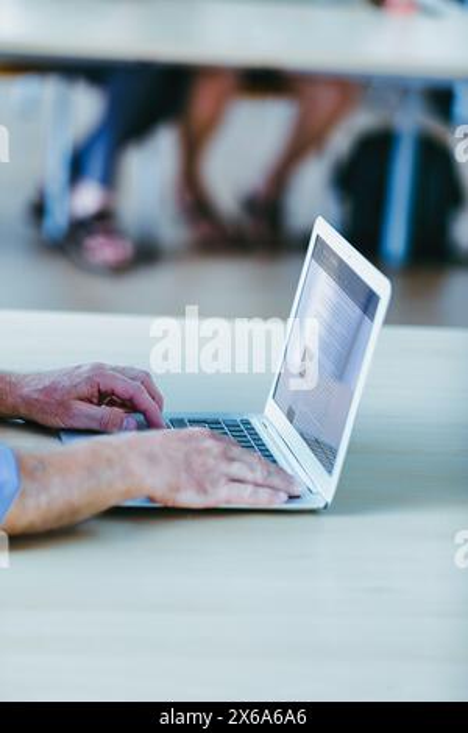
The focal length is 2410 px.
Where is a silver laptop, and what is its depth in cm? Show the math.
Location: (312, 371)
Opposite edges: (275, 509), (359, 256)
Size in pixels = √((359 − 275)² + (509 − 256)²) = 267 px
Physical size ≈ 24.9 cm
Distance = focal length × physical size ÷ size in pixels = 2410 × 24.9 ÷ 267 = 224.8 cm
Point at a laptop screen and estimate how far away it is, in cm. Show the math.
Location: (329, 353)
Opposite edges: (326, 471), (336, 253)
Size in pixels = √((336 − 326)² + (471 − 253)²) = 218 px
Physical size ≈ 20.3 cm
Distance = focal length × physical size ÷ size in pixels = 2410 × 20.3 ÷ 218 = 224.4 cm
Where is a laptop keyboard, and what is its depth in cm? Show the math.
Location: (228, 431)
Opposite edges: (170, 418), (273, 456)
Size in pixels = √((273 − 170)² + (456 − 418)²) = 110 px
Physical size ≈ 10.8 cm
Distance = focal length × physical size ÷ size in pixels = 2410 × 10.8 ÷ 110 = 236.6 cm
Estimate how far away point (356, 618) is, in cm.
195.7
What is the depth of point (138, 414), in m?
2.366
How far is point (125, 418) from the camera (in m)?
2.331
